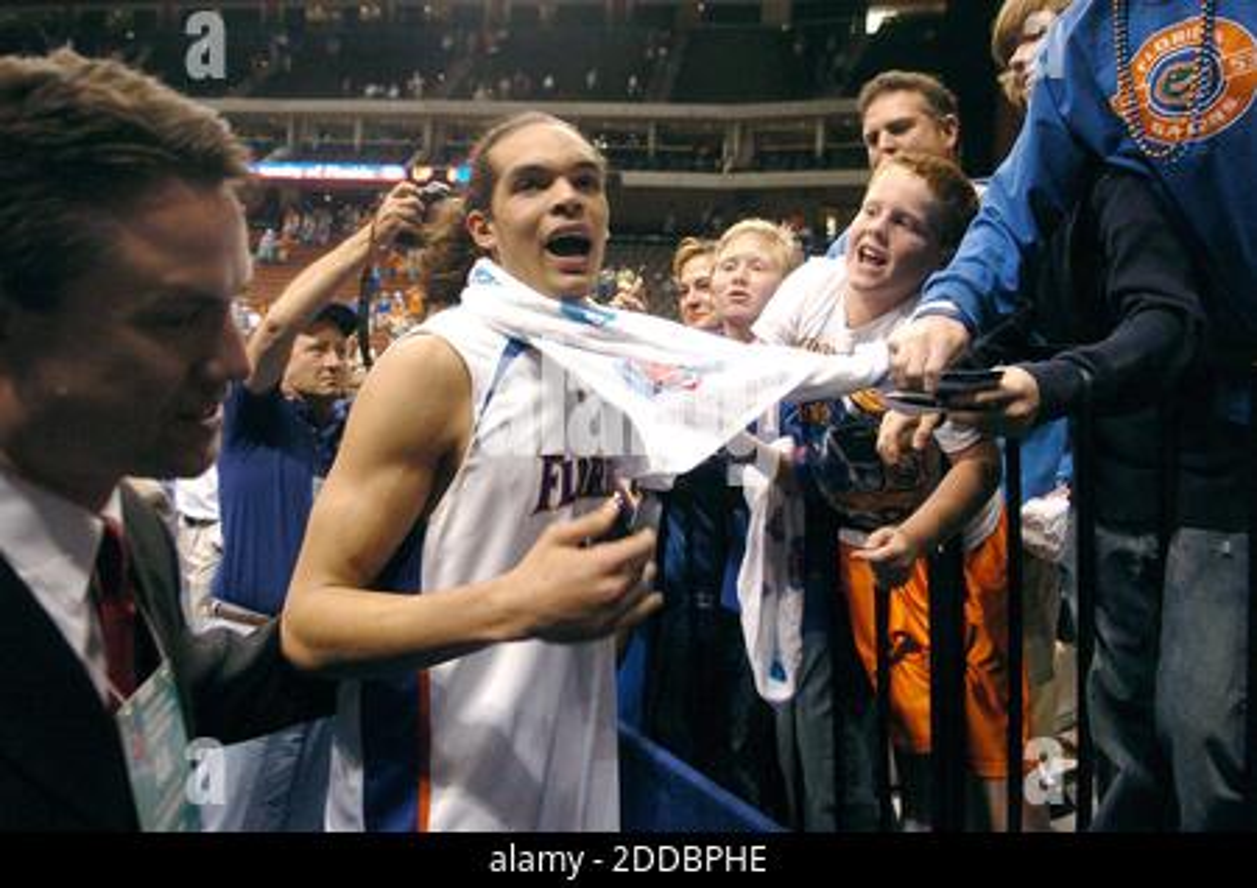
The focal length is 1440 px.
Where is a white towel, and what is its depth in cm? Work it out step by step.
Location: (691, 423)
Edges: (484, 261), (797, 663)
Size in pixels = √((797 − 484)² + (663 − 261)²) = 509 px
True size ≈ 70.7 cm
Distance from the camera = focal length × true size / size in pixels = 1440 × 70.7 / 509 = 200.0 cm
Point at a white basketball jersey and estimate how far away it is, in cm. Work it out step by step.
Location: (490, 693)
Edges: (467, 827), (518, 347)
Size in pixels = √((518 − 467)² + (827 − 347)²) = 483 px
True size ≈ 66.4 cm
Distance from the camera = focal length × true size / size in pixels = 1440 × 66.4 / 483 = 198.0 cm
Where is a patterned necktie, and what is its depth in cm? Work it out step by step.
Location: (115, 610)
Edges: (110, 520), (118, 705)
Size in pixels = √((118 − 110)² + (705 − 520)²) = 185 px
True size ≈ 20.0 cm
Distance from the camera = focal length × true size / size in pixels = 1440 × 20.0 / 185 = 155.7 cm
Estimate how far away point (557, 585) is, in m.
1.692
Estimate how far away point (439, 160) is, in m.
2.329
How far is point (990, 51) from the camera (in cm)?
276.7
